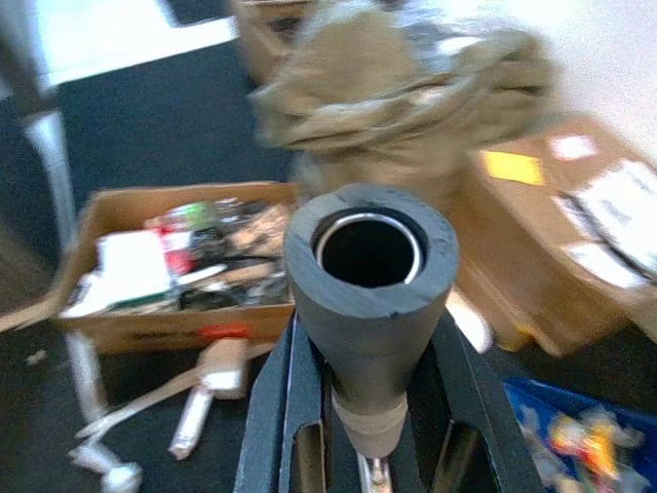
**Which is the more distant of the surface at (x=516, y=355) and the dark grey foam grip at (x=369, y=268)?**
surface at (x=516, y=355)

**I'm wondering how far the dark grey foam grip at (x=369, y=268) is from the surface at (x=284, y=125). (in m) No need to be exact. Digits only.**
0.85

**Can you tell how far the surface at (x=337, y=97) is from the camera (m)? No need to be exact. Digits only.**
0.85

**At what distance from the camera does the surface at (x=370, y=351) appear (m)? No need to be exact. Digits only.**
0.07

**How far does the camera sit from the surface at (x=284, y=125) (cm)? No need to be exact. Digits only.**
89

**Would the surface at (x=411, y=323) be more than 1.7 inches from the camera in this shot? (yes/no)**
yes

